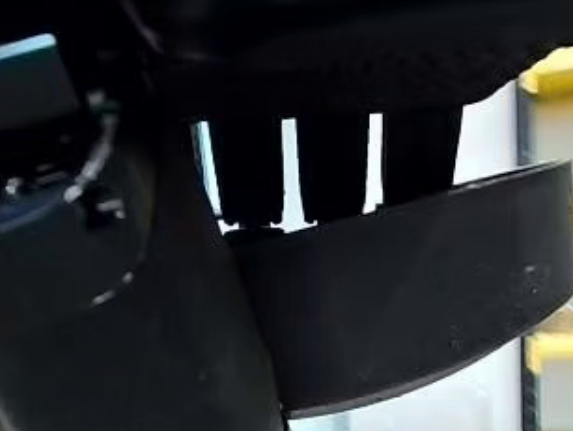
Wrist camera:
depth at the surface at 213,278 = 0.07 meters
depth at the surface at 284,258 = 0.08 meters
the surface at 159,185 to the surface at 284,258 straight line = 0.02 meters
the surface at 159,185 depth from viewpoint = 0.07 meters
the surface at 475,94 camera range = 0.08 meters
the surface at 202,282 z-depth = 0.07 meters
